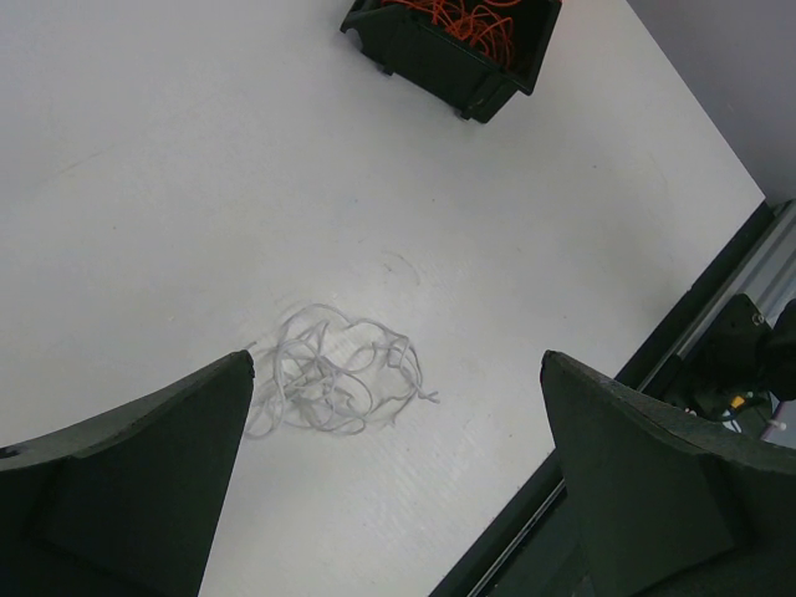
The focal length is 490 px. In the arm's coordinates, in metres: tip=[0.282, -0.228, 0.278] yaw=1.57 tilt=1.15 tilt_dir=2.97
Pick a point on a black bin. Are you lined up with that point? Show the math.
Black bin: pixel (399, 36)
Where the gripper would land, going straight down: (284, 399)
Offset right in the picture ≈ 0.076 m
Offset up in the picture ≈ 0.316 m
Picture right, in the arm's axes = (cos(yaw), sin(yaw)) = (cos(1.57), sin(1.57)) = (0.001, 1.000)
Picture up, in the arm's axes = (-sin(yaw), cos(yaw)) = (-1.000, 0.001)
Move = offset right × picture right + offset up × picture up = 0.076 × (0.001, 1.000) + 0.316 × (-1.000, 0.001) = (-0.316, 0.076) m
Target = tip + move = (0.282, -0.228) + (-0.316, 0.076) = (-0.034, -0.152) m
Length of the move = √((-0.316)² + 0.076²) = 0.325 m
Lined up (within 0.02 m)? 0.325 ≥ 0.02, so no
